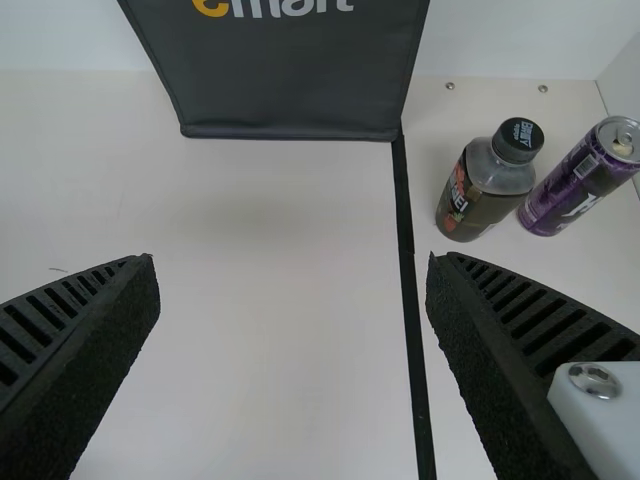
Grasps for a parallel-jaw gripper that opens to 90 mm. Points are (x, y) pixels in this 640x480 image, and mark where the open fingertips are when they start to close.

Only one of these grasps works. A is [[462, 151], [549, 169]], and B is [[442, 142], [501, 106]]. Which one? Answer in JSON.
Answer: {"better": "A", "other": "misses"}

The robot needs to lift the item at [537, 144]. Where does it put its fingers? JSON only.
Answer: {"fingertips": [[460, 142], [551, 170]]}

